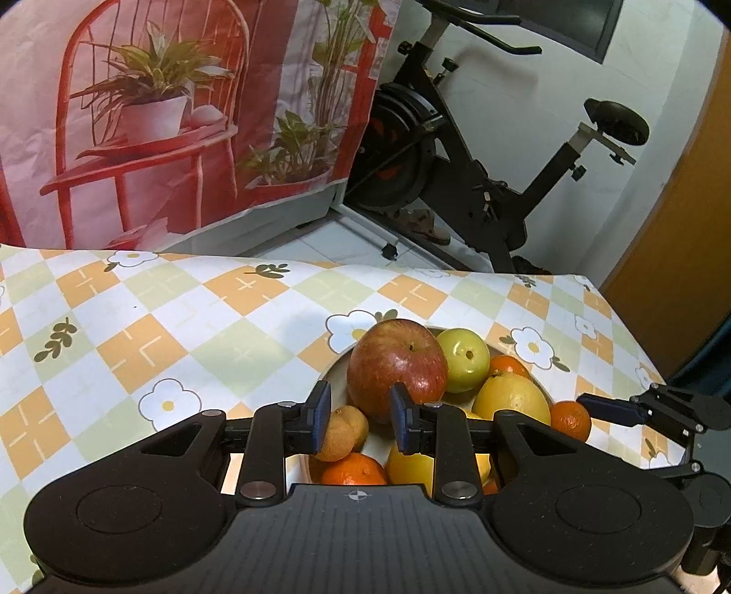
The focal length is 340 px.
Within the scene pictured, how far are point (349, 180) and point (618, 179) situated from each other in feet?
3.450

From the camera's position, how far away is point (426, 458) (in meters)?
0.159

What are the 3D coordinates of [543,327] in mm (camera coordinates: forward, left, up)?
(345, -208, -21)

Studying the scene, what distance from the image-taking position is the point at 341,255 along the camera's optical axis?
3.922ft

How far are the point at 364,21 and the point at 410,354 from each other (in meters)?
0.984

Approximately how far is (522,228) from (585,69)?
68.6cm

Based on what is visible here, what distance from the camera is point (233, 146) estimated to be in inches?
27.97

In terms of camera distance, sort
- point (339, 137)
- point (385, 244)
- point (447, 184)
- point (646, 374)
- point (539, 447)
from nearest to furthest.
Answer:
point (539, 447)
point (646, 374)
point (339, 137)
point (447, 184)
point (385, 244)

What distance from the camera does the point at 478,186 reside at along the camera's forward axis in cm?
88.2

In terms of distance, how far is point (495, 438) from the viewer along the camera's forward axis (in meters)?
0.093

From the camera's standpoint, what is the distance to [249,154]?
2.507 feet

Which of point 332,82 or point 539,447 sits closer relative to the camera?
point 539,447

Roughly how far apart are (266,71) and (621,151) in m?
0.977

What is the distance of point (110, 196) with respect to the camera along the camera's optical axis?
1.700 feet

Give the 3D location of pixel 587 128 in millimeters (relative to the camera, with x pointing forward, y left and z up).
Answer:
(716, -657, 519)

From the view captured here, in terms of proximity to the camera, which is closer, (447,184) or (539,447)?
(539,447)

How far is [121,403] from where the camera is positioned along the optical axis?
18.2cm

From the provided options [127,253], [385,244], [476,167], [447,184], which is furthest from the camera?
[385,244]

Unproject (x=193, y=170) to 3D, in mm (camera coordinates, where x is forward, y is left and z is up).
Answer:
(657, 369, 311)

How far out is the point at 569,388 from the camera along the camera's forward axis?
0.940ft

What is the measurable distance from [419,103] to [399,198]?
367 millimetres

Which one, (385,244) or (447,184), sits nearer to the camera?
(447,184)

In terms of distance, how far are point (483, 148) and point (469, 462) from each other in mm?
1375
